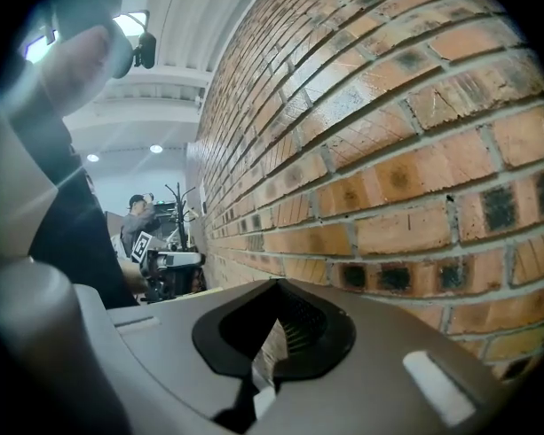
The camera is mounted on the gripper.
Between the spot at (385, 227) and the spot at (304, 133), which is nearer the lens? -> The spot at (385, 227)
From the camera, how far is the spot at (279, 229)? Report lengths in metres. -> 0.301 m
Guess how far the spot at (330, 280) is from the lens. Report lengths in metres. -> 0.204 m
